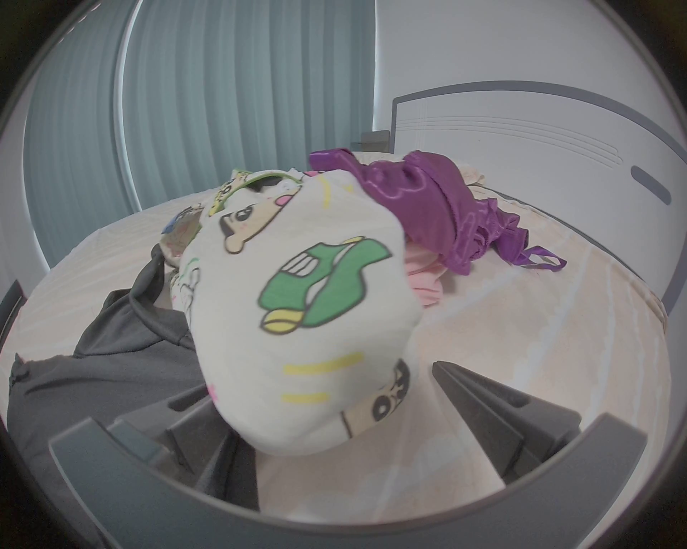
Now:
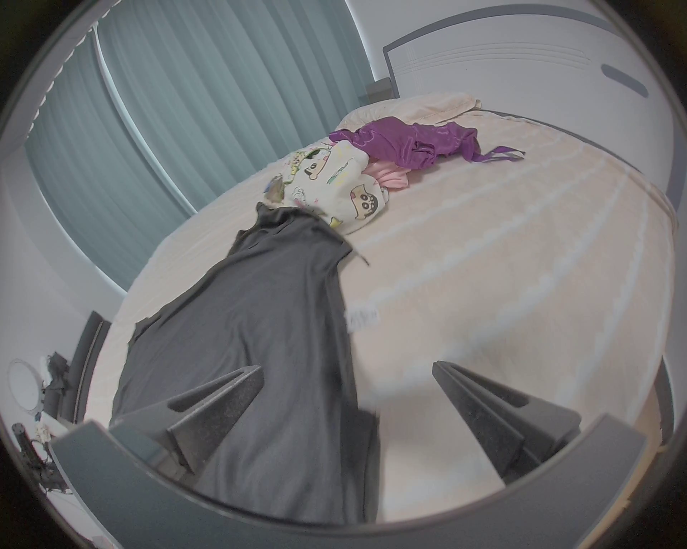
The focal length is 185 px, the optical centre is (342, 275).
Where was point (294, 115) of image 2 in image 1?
[280, 140]
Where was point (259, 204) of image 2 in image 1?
[156, 248]
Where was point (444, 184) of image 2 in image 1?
[497, 309]
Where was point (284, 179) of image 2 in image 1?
[201, 219]
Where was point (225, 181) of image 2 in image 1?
[183, 187]
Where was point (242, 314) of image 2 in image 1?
out of view
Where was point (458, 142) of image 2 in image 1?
[500, 230]
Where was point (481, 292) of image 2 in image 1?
out of view
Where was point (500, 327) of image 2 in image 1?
out of view
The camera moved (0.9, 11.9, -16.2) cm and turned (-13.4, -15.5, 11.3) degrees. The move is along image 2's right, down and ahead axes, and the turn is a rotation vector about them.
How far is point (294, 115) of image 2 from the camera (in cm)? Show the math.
Match in image 1: (280, 140)
Lens distortion: too large to triangulate
Estimated depth ~ 107.1 cm
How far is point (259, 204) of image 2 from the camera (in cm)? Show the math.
Match in image 1: (156, 248)
Lens distortion: too large to triangulate
Estimated depth ~ 36.5 cm
